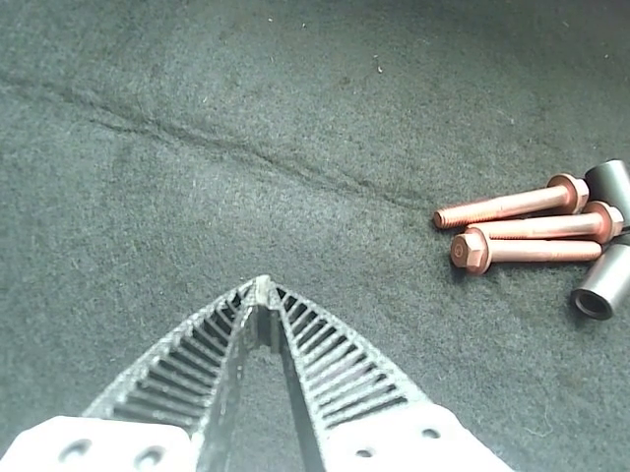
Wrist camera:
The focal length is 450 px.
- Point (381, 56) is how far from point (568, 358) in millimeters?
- 163 mm
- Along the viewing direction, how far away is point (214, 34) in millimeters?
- 206 mm
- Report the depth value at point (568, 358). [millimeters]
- 187 mm
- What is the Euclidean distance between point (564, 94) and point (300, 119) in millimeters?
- 156 mm
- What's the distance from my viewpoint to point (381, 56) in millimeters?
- 226 mm
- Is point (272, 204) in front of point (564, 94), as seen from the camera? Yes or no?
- Yes
